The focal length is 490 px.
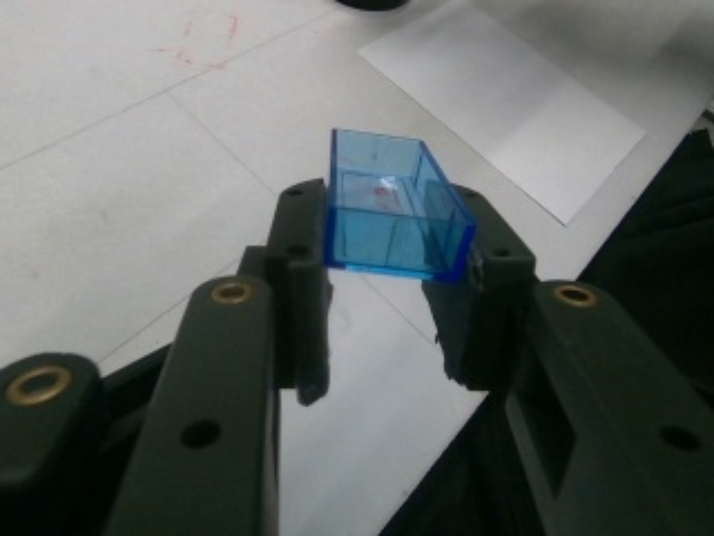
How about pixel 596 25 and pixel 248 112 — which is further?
pixel 596 25

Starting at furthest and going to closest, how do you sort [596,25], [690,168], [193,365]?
[596,25] → [690,168] → [193,365]

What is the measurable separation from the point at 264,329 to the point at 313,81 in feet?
0.698

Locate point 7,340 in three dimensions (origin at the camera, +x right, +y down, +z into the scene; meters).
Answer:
(-0.120, 0.025, 0.162)

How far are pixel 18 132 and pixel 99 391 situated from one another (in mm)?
191

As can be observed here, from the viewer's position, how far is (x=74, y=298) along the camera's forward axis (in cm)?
17.4

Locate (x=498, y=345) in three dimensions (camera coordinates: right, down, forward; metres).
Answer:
(0.027, 0.014, 0.092)

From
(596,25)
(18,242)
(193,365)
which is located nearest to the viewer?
(193,365)

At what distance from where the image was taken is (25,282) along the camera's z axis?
17.2cm

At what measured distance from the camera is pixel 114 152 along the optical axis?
0.678 feet

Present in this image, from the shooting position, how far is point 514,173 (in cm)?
25.4

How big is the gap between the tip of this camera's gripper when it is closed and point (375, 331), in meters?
0.092

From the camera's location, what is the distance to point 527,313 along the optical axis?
0.270 feet

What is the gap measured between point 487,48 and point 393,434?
0.241 meters

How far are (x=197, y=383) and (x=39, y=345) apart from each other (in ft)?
0.451

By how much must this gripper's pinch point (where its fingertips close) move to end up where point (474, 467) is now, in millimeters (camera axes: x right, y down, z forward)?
(41, 78, 71)

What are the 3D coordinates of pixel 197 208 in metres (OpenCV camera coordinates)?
(-0.068, -0.025, 0.203)

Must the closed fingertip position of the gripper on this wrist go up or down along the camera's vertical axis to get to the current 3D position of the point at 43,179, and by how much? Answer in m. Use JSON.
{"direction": "up", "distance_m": 0.031}

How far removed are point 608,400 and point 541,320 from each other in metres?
0.020

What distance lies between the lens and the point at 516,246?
0.299 feet

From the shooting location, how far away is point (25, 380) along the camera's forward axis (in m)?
0.060

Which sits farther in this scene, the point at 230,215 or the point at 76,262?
the point at 230,215

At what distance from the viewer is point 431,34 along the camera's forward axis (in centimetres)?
29.4

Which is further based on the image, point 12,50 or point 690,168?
point 690,168

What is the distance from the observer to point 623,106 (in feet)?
0.996

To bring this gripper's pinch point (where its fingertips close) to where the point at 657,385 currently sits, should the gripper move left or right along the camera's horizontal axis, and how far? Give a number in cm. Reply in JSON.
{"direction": "right", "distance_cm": 3.6}

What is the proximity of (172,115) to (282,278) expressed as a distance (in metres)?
0.172
